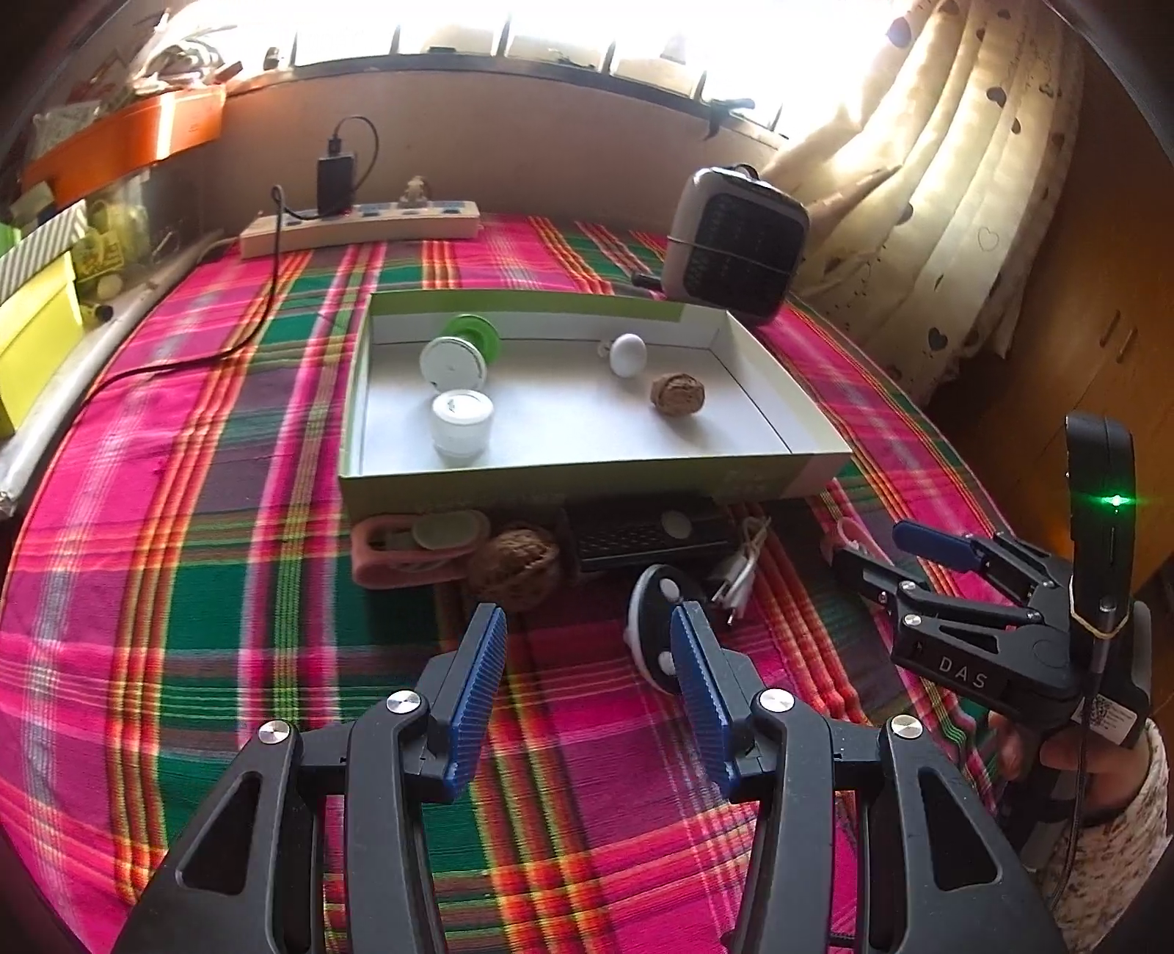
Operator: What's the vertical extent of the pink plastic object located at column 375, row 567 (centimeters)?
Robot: It stands 2.1 centimetres high.
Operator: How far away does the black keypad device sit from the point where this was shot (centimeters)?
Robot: Close to 15.7 centimetres.
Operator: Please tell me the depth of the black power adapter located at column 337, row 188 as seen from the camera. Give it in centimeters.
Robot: Maybe 31.0 centimetres.
